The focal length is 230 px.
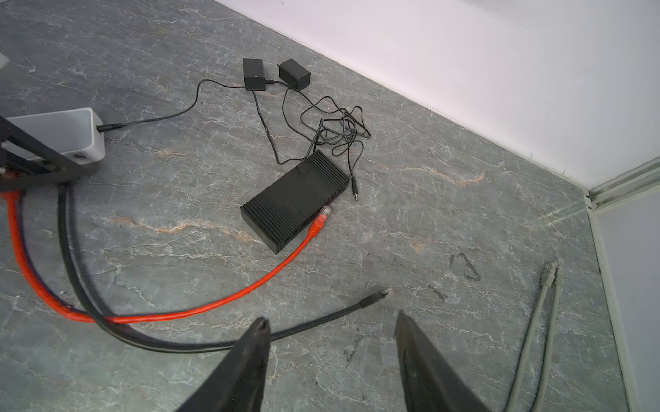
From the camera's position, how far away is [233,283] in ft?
0.876

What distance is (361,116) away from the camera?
16.84 inches

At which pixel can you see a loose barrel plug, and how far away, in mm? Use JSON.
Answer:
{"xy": [354, 192], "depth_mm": 353}

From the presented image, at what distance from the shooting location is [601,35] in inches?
13.72

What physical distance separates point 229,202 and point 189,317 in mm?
131

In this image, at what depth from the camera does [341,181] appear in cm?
33.0

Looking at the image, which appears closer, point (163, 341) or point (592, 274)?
point (163, 341)

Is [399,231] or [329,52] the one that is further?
[329,52]

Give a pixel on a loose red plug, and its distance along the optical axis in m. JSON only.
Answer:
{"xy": [321, 217], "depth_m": 0.317}

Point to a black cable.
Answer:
[78,286]

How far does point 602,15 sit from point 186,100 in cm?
63.9

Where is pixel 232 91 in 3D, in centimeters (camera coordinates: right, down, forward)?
(-17.7, -17.6, 40.8)

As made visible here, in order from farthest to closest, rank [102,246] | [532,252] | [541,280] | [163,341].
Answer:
[532,252]
[541,280]
[102,246]
[163,341]

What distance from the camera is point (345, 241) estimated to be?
1.047 feet

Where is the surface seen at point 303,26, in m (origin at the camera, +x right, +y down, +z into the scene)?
(-0.068, -0.355, 0.514)

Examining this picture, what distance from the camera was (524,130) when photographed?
18.94 inches

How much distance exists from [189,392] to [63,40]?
546 mm

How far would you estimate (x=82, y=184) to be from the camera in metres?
0.283

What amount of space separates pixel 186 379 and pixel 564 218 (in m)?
0.619

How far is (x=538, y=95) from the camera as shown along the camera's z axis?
431mm
